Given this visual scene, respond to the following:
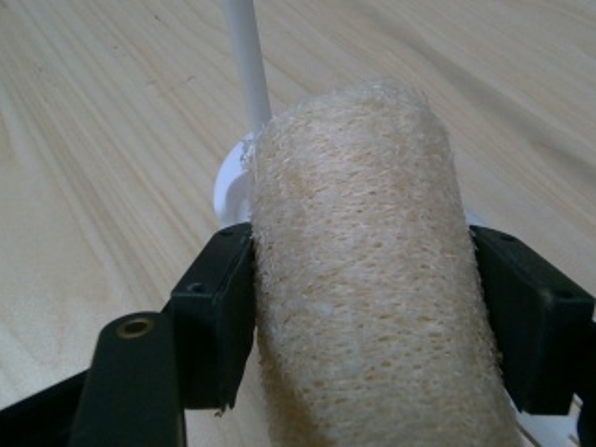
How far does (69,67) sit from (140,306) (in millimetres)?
124

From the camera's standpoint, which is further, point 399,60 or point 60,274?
point 399,60

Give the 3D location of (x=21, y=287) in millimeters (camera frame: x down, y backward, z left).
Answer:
(22, -142, 94)

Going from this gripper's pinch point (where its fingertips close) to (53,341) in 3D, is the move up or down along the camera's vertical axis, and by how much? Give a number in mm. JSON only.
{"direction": "down", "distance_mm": 29}

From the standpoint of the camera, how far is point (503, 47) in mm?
184

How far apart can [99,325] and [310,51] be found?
0.14 meters

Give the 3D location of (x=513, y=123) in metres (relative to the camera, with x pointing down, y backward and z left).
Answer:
(-0.042, -0.164, -0.090)

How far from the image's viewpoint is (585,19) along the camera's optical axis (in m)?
0.19

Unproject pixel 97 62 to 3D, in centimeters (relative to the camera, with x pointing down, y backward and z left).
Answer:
(-7.4, -19.1, 9.2)

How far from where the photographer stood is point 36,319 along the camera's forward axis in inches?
5.36

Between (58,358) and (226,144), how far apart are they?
0.09 metres

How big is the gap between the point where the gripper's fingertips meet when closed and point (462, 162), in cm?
7.5

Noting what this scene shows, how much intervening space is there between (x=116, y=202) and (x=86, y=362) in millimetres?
58

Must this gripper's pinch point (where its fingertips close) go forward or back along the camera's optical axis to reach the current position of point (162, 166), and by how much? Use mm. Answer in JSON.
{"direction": "forward", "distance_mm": 50}

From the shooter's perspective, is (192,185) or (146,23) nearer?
(192,185)

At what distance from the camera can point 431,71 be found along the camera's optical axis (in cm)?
18.0

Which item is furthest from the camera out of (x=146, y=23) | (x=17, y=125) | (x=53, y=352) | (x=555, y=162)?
(x=146, y=23)

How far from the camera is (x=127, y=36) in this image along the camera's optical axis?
198 mm

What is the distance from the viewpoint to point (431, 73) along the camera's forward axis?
0.18m

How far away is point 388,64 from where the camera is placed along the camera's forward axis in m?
0.18

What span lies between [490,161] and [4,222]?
0.610ft

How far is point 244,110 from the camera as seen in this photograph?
173mm

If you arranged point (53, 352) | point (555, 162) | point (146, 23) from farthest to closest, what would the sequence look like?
1. point (146, 23)
2. point (555, 162)
3. point (53, 352)

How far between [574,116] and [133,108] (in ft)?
0.62

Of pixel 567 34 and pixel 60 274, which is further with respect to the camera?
pixel 567 34

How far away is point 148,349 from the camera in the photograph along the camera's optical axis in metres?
0.06

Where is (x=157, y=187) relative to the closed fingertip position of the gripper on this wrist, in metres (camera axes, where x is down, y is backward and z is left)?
(-0.022, -0.046, 0.069)
